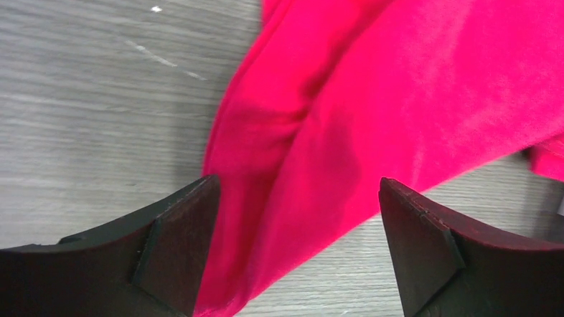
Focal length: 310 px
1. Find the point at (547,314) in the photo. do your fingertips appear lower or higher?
higher
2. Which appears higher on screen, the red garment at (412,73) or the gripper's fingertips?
the red garment at (412,73)
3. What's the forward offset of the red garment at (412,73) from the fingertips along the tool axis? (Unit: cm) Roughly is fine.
roughly 4 centimeters
